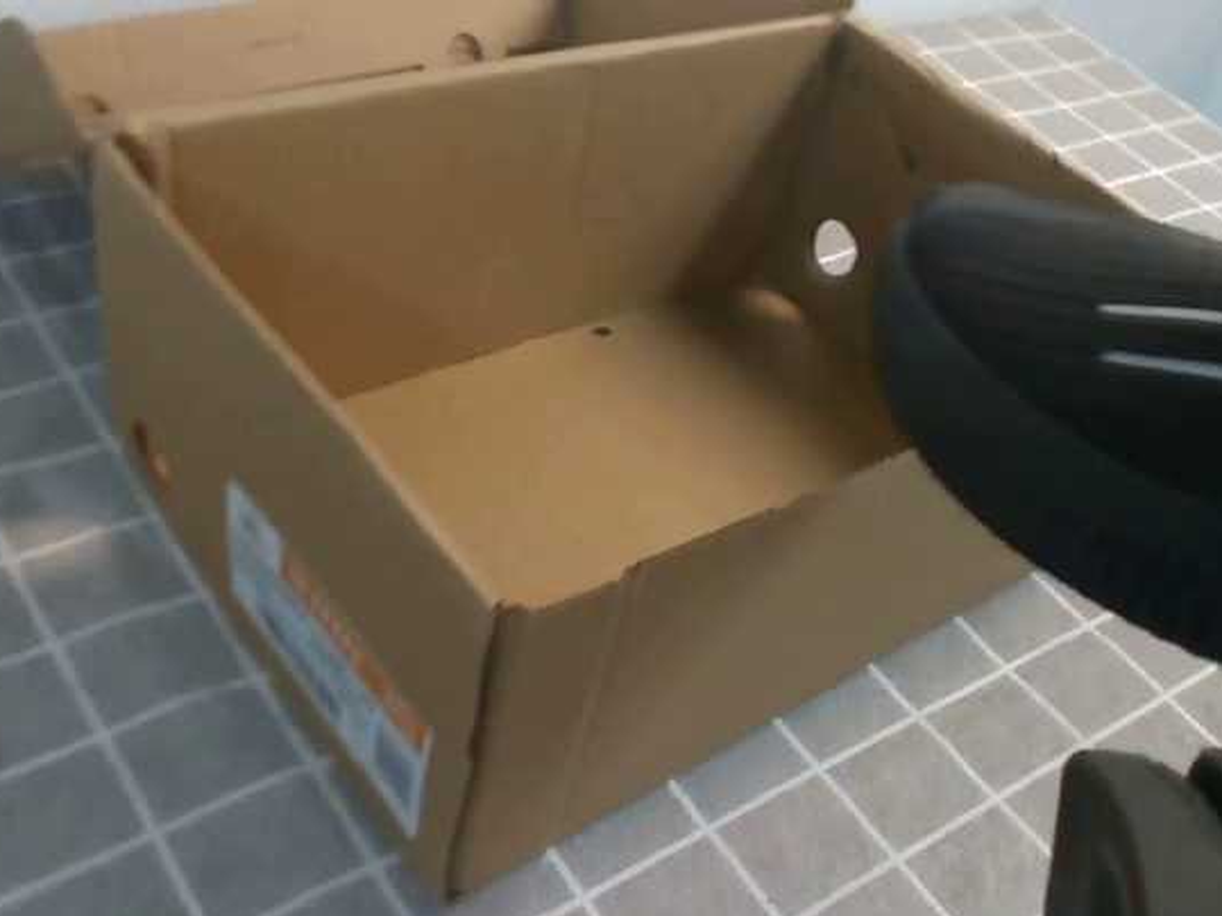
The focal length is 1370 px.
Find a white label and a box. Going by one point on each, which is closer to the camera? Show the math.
White label: pixel (300, 622), depth: about 40.6 cm
Box: pixel (502, 409), depth: about 55.3 cm
Comparison: 40.6 < 55.3
Closer to the camera: white label
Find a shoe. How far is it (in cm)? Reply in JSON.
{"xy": [1146, 397], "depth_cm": 23.4}
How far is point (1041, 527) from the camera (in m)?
0.251
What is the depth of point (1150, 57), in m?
1.020
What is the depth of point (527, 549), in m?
0.502
